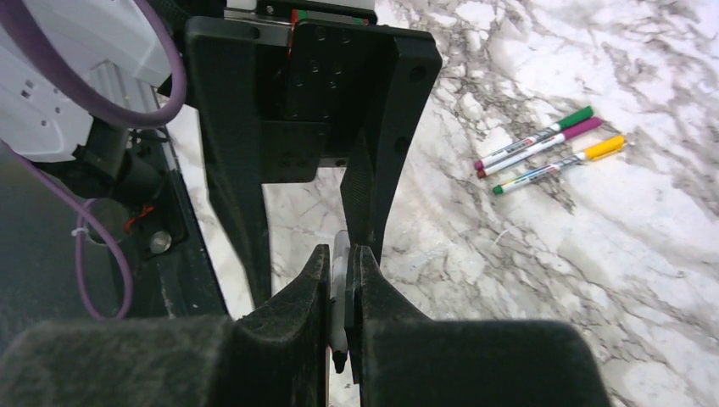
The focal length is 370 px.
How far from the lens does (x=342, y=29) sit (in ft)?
0.460

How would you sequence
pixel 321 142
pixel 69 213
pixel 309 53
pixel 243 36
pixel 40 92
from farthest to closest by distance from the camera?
pixel 69 213 > pixel 40 92 > pixel 321 142 > pixel 309 53 > pixel 243 36

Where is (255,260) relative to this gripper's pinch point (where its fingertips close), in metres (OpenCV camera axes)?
(-0.040, 0.005, 0.011)

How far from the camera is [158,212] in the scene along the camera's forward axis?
18.84 inches

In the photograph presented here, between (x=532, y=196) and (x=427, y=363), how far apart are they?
15.61 inches

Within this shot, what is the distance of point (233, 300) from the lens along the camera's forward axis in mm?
421

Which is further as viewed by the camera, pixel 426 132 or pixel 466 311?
pixel 426 132

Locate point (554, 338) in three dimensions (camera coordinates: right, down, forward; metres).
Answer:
(0.018, 0.012, 0.033)

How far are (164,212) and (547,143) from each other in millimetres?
470

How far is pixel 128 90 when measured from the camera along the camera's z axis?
1.910 ft

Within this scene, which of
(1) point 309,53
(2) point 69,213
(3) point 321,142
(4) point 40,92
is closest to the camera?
(1) point 309,53

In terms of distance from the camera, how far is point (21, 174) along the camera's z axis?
55.4 cm

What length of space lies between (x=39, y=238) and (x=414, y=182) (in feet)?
1.707

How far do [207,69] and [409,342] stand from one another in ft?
0.413

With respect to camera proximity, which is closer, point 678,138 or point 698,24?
point 678,138

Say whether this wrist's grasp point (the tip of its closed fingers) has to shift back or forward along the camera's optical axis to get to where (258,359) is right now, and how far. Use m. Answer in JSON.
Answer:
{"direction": "back", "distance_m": 0.108}

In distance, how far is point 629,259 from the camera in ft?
1.139

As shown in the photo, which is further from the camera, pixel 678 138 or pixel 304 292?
pixel 678 138

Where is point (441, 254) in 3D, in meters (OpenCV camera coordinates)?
(0.083, 0.051, 0.387)

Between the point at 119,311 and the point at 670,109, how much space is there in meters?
0.667

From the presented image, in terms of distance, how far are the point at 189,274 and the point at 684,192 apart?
539 mm

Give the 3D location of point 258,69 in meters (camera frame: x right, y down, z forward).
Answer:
(-0.041, -0.053, 0.143)

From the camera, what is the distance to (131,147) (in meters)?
0.518

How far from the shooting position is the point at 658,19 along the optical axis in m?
0.426

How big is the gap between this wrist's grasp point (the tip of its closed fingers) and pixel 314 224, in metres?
0.287

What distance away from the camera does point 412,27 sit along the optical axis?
0.501 metres

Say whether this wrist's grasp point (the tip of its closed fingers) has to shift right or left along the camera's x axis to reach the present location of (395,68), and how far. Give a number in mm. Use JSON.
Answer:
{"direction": "right", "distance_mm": 20}
